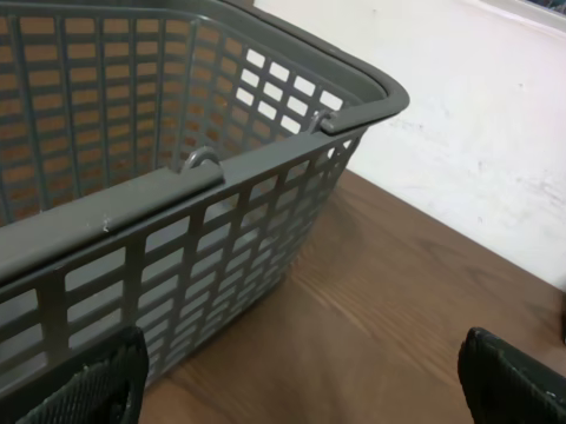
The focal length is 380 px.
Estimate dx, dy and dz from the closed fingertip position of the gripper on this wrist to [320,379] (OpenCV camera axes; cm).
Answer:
(3.6, 14.5, 30.9)

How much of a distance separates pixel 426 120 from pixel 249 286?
18.95 inches

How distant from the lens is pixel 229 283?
0.31m

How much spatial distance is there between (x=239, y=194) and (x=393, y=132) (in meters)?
0.56

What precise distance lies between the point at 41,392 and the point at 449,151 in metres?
0.70

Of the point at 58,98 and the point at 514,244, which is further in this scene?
the point at 514,244

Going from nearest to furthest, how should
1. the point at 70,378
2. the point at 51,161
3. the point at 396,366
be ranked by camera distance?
the point at 70,378
the point at 51,161
the point at 396,366

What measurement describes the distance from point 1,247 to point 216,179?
2.95 inches

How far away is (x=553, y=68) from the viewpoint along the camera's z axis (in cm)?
54.3

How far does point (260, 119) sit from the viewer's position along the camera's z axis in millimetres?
447

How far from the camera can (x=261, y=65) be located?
0.47 meters

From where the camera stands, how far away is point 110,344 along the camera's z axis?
8.4 centimetres

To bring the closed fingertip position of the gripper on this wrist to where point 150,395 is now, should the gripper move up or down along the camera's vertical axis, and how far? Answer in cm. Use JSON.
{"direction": "down", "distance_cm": 13.3}

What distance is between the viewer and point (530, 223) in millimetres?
632

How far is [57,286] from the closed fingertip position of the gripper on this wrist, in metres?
0.10

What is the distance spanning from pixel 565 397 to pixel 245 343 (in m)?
0.38

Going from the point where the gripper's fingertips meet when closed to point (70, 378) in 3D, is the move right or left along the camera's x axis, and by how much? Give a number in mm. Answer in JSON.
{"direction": "left", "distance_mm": 42}

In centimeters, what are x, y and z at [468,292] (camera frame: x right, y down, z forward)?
(28.6, 12.4, 57.5)

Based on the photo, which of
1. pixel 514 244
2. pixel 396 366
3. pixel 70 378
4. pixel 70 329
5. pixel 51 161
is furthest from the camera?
pixel 514 244

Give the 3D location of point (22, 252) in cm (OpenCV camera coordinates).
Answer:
(-7.0, 1.1, 10.6)

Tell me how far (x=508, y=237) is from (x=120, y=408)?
721mm

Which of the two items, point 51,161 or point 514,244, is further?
point 514,244

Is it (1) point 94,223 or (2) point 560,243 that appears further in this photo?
(2) point 560,243

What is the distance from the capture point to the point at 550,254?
0.63 meters

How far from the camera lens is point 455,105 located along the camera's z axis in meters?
0.63

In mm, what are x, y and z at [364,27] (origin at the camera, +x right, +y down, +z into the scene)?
(146, -327, 671)

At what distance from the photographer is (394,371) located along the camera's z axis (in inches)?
17.10
